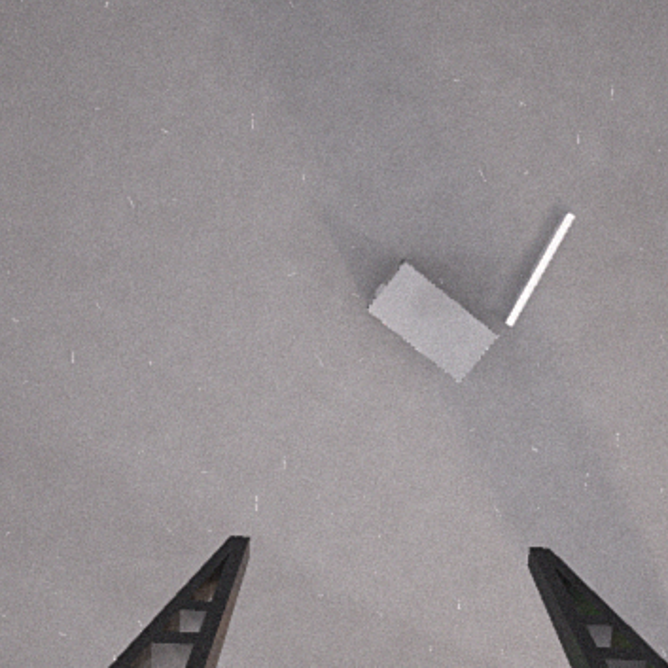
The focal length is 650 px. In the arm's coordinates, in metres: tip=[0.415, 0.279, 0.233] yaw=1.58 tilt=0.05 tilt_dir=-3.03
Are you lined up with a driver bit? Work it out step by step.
Driver bit: at (538, 267)
Spot straight below the gripper: (373, 351)
Gap right in the picture ≈ 0.104 m
Gap up in the picture ≈ 0.060 m
Picture right, in the arm's axes = (cos(yaw), sin(yaw)) = (cos(1.58), sin(1.58)) = (-0.009, 1.000)
Picture up, in the arm's axes = (-sin(yaw), cos(yaw)) = (-1.000, -0.009)
Move = gap right × picture right + gap up × picture up = 0.104 × (-0.009, 1.000) + 0.060 × (-1.000, -0.009) = (-0.061, 0.103) m
New position = tip + move = (0.415, 0.279) + (-0.061, 0.103) = (0.354, 0.382) m
Length of the move = √((-0.061)² + 0.103²) = 0.120 m
Lined up (within 0.02 m)? 0.120 ≥ 0.02, so no
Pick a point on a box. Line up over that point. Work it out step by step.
Box: at (430, 320)
Spot straight below the gripper: (373, 351)
Gap right in the picture ≈ 0.033 m
Gap up in the picture ≈ 0.027 m
Picture right, in the arm's axes = (cos(yaw), sin(yaw)) = (cos(1.58), sin(1.58)) = (-0.009, 1.000)
Picture up, in the arm's axes = (-sin(yaw), cos(yaw)) = (-1.000, -0.009)
Move = gap right × picture right + gap up × picture up = 0.033 × (-0.009, 1.000) + 0.027 × (-1.000, -0.009) = (-0.027, 0.033) m
New position = tip + move = (0.415, 0.279) + (-0.027, 0.033) = (0.388, 0.312) m
Length of the move = √((-0.027)² + 0.033²) = 0.043 m
Lined up before the move (within 0.02 m)? 0.043 ≥ 0.02, so no
